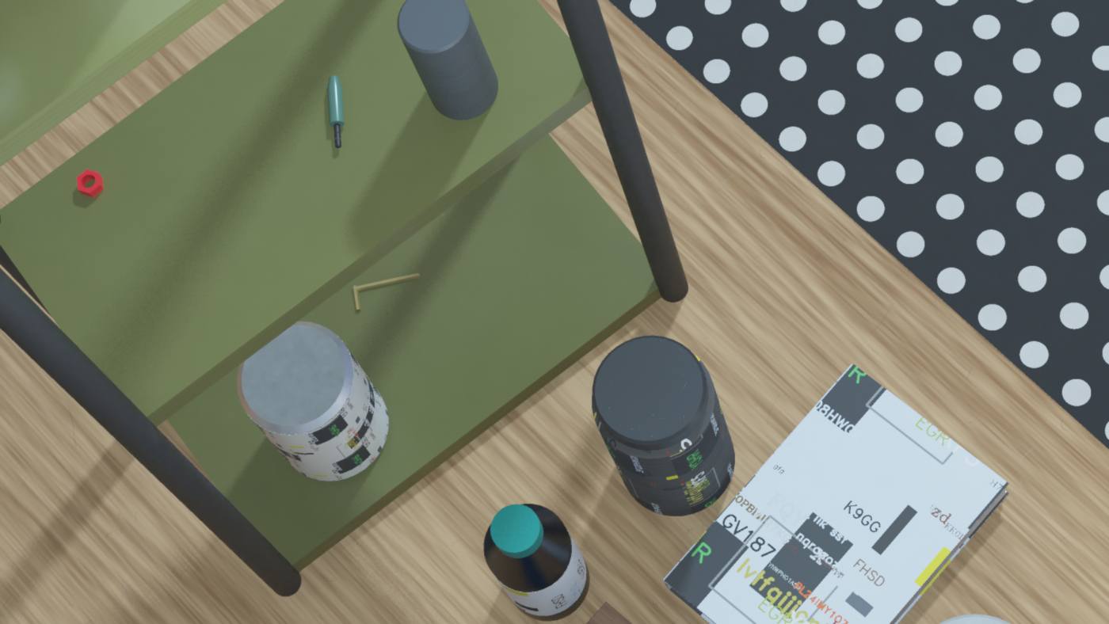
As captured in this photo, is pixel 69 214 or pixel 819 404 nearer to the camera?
pixel 69 214

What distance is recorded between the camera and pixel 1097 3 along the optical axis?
8.073 feet

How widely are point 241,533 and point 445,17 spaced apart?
384 mm

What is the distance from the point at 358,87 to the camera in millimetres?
1483

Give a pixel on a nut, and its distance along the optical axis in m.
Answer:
(86, 177), 1.486 m

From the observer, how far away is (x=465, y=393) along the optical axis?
1.746 m

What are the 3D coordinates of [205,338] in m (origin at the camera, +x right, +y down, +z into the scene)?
(-0.189, 0.014, 1.445)

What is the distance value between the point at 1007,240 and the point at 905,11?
0.248m

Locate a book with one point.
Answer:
(841,518)

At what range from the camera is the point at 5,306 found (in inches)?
48.63

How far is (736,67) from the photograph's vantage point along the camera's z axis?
2.496 meters

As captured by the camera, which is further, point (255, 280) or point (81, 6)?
point (255, 280)

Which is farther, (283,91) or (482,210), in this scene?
(482,210)

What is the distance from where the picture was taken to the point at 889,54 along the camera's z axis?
2.476 metres

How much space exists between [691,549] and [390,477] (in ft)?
0.668

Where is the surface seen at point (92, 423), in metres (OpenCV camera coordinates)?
(-0.312, 0.075, 1.801)

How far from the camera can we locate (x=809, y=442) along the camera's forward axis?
1.692 meters

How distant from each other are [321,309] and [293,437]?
0.517ft

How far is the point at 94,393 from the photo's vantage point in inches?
53.34
